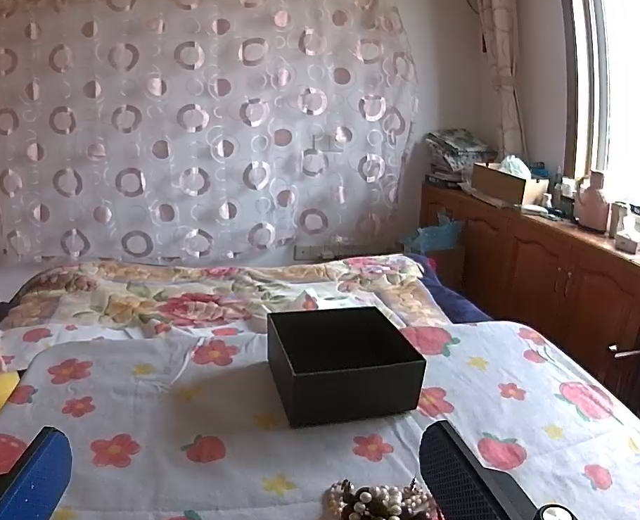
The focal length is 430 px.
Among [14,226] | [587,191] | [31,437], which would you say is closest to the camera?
[31,437]

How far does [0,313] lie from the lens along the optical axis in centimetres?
100.2

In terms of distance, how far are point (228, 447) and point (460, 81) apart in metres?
2.535

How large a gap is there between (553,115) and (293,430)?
7.190 ft

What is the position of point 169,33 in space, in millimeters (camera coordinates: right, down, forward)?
(-679, -1133, 1824)

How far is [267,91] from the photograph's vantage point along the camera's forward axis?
2.055 metres

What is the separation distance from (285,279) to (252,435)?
43.60 inches

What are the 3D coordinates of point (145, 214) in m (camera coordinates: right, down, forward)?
(-0.868, -0.240, 2.045)

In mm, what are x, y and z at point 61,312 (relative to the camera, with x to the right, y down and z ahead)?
(-706, 133, 1031)

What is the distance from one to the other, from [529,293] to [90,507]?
178.5 centimetres

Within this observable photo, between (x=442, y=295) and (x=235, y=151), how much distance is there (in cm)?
126.1

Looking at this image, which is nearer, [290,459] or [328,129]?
[290,459]

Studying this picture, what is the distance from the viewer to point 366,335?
0.492 meters

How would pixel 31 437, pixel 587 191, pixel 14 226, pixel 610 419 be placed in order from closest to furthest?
pixel 31 437 → pixel 610 419 → pixel 587 191 → pixel 14 226

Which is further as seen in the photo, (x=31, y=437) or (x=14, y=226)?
(x=14, y=226)

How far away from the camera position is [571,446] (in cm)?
34.6

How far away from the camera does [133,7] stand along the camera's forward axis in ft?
5.652

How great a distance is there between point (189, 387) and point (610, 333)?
57.28 inches

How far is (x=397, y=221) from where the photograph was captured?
2.459m

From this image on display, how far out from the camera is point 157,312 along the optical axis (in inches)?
45.46

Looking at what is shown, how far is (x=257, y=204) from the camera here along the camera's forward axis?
2216 mm

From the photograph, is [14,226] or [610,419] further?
[14,226]

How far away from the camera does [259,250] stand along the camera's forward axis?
7.520 feet
